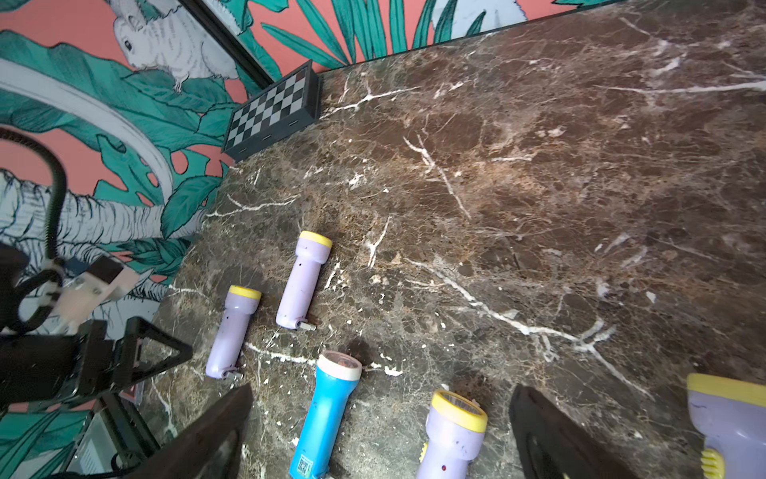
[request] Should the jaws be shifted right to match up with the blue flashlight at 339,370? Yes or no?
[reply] No
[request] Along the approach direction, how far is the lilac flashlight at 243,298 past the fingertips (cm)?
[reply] 25.7
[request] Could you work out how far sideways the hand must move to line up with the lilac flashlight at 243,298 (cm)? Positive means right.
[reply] -20.3
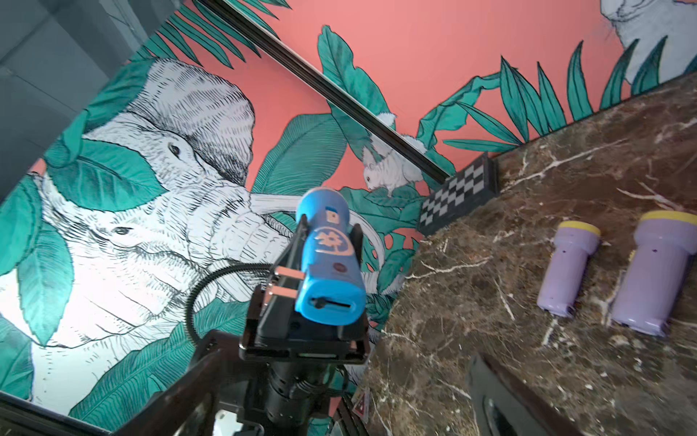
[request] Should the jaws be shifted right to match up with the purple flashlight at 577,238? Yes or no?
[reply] Yes
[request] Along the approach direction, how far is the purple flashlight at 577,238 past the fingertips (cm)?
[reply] 22.8
